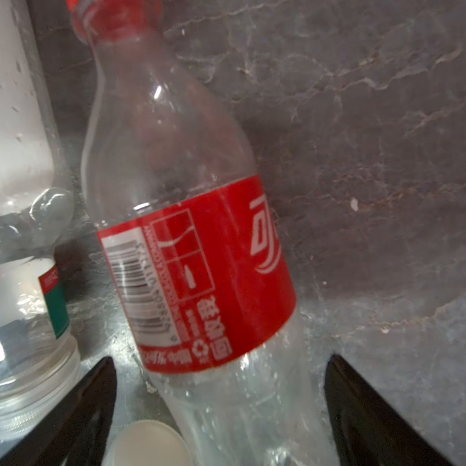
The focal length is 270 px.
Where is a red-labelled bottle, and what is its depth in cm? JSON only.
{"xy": [203, 260], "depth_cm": 7.5}
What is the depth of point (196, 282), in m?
0.075
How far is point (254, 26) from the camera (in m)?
0.126
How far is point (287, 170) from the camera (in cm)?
13.3
